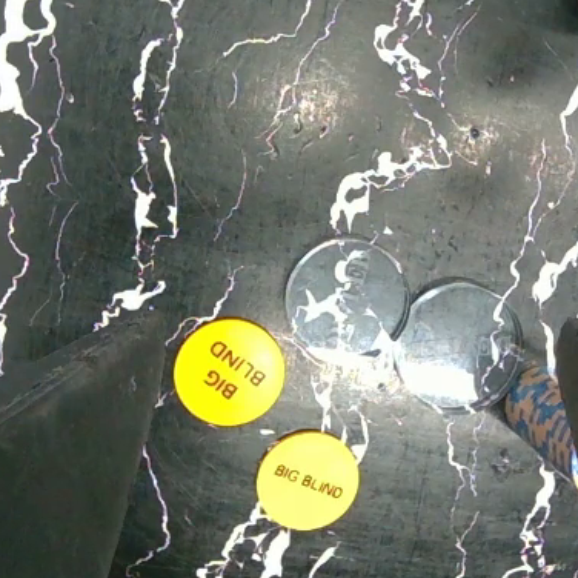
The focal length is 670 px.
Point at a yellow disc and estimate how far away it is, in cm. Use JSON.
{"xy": [228, 358], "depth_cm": 29.7}
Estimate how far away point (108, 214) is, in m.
0.284
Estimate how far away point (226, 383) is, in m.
0.298
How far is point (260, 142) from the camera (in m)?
0.294
